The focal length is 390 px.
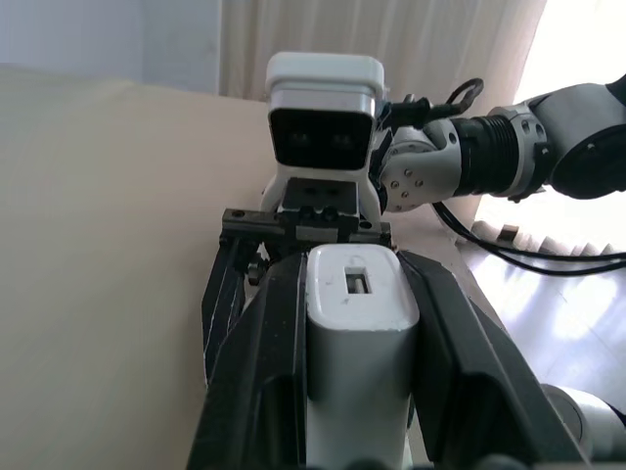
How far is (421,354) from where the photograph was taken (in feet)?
0.232

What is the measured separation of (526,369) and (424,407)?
0.74 inches

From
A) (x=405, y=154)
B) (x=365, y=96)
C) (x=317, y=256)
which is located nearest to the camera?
(x=317, y=256)

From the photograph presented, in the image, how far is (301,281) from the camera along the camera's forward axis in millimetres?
80

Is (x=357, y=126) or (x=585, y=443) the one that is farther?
(x=585, y=443)

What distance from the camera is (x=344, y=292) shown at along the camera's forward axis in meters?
0.078

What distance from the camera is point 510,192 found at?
11.01 inches

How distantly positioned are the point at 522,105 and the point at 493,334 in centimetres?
27.1

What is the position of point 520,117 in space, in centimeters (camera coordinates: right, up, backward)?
(14.5, 8.2, -26.6)

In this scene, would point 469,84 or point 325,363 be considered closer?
point 325,363

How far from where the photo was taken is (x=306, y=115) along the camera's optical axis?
0.150m

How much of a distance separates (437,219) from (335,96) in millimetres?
236

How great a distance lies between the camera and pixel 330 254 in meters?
0.090

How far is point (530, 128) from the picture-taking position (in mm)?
263

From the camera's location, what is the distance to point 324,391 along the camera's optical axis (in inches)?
2.90

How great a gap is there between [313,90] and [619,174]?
0.759 ft

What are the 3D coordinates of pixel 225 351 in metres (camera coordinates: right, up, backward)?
(-0.015, -0.019, -0.065)

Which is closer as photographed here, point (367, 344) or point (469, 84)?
point (367, 344)

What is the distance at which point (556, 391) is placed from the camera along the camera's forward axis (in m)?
0.317

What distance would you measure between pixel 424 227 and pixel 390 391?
0.279 metres

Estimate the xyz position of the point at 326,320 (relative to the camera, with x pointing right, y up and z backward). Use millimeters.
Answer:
(2, -15, -70)

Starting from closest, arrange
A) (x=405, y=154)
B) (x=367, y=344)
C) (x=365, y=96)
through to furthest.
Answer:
(x=367, y=344), (x=365, y=96), (x=405, y=154)

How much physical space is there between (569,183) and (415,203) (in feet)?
0.344
